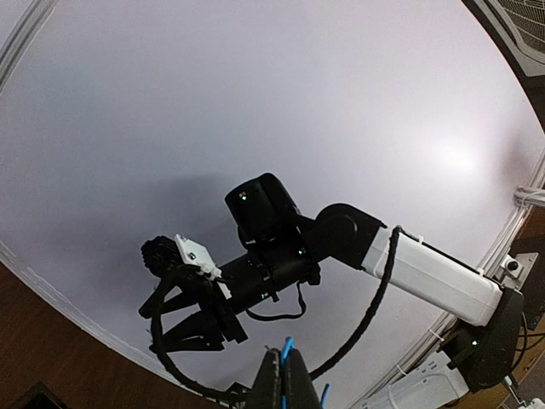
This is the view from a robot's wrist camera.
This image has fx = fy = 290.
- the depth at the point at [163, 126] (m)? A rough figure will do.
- 0.38 m
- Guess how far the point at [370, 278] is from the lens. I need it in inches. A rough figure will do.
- 20 in
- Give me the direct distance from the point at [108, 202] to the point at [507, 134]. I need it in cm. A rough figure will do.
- 80 cm
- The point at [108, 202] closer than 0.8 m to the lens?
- Yes
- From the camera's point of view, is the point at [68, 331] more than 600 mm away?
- No
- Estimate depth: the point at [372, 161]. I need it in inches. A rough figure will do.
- 18 in
